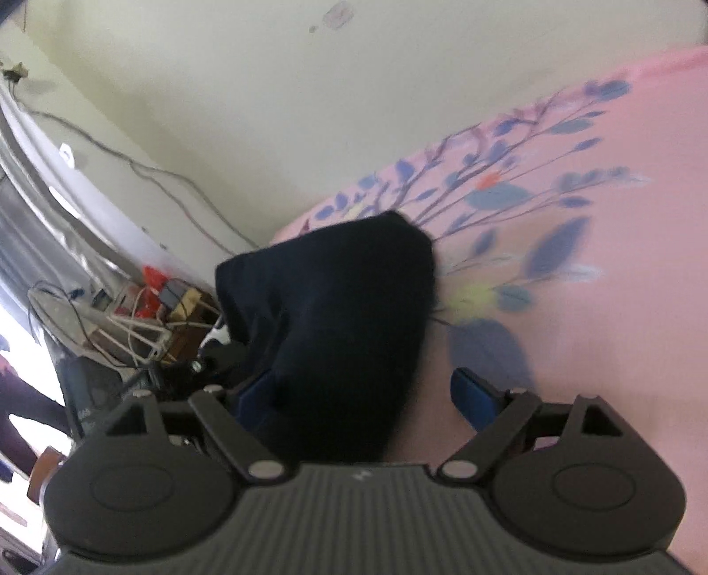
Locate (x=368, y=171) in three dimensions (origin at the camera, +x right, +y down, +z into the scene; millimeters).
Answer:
(4, -188, 475)

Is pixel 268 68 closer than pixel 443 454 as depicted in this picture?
No

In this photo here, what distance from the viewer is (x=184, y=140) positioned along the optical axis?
0.53 metres

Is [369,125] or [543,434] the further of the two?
[369,125]

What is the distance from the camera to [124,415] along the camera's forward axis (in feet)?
0.22

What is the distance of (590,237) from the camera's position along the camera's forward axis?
0.499 ft

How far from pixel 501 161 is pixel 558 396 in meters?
0.24

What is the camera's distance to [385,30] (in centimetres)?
28.2

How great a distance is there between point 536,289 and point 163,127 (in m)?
0.70

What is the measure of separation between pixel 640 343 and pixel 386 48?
37.7cm

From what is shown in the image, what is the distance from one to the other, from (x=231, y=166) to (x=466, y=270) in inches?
20.62

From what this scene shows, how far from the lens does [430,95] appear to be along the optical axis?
1.107ft

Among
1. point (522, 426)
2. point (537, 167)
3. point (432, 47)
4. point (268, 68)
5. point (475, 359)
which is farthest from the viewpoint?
point (268, 68)

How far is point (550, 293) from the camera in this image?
15.2 centimetres

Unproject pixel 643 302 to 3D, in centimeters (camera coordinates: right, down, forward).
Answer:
(12.4, 0.3, 10.8)

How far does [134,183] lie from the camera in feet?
1.91

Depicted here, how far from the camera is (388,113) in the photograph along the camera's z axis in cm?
37.8

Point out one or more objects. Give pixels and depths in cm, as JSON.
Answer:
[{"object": "bedsheet", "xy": [620, 354], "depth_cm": 10.5}]
